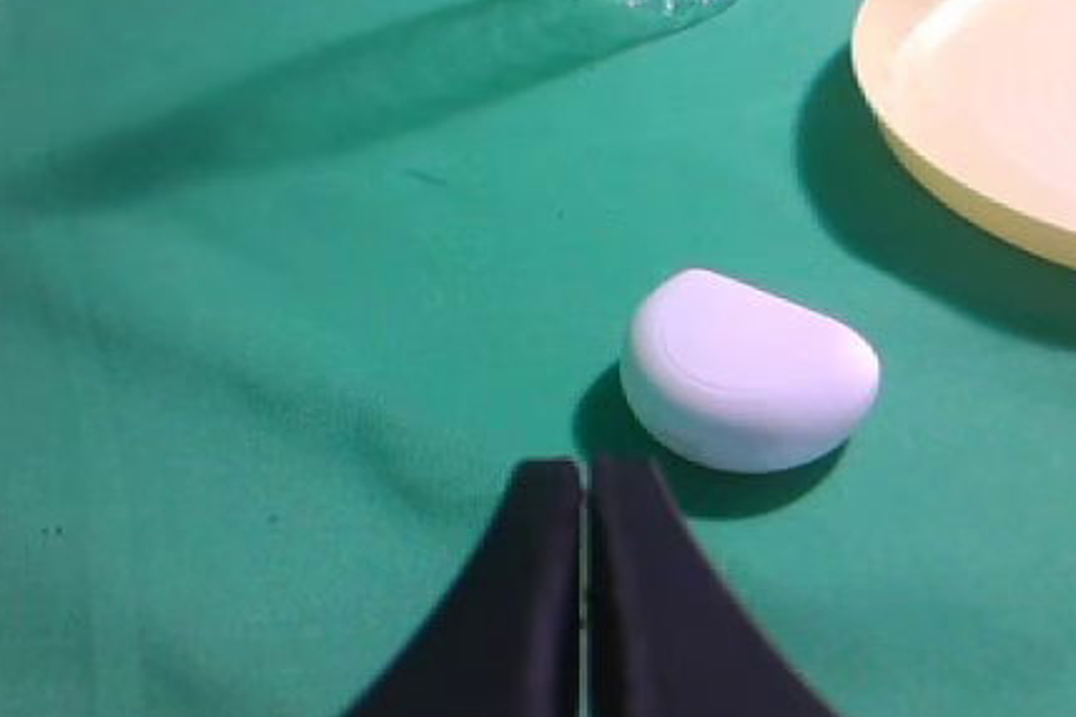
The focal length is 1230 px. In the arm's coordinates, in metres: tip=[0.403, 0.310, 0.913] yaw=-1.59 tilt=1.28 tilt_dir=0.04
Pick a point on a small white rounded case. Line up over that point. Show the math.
Small white rounded case: pixel (746, 369)
Going straight down, the gripper lands: below the image
Gap right in the image ≈ 0.018 m
Gap up in the image ≈ 0.119 m
Image right, in the arm's axes = (cos(yaw), sin(yaw)) = (cos(-1.59), sin(-1.59)) = (-0.019, -1.000)
Image up, in the arm's axes = (-sin(yaw), cos(yaw)) = (1.000, -0.019)
Move = gap right * image right + gap up * image up = 0.018 * (-0.019, -1.000) + 0.119 * (1.000, -0.019) = (0.119, -0.020) m
New position = tip + move = (0.403, 0.310) + (0.119, -0.020) = (0.522, 0.290) m
Distance to move = sqrt(0.119^2 + (-0.020)^2) = 0.121 m
Lined up already (within 0.02 m)? 0.121 >= 0.02, so no
